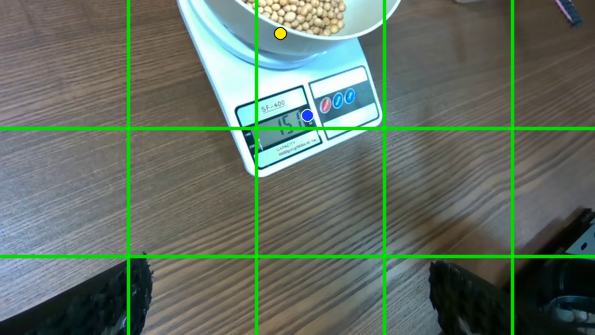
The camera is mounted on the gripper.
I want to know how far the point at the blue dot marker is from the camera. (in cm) 27.1
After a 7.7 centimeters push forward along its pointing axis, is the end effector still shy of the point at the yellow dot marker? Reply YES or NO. YES
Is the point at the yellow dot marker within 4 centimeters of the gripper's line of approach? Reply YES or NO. NO
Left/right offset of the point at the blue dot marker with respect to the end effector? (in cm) 0.8 right
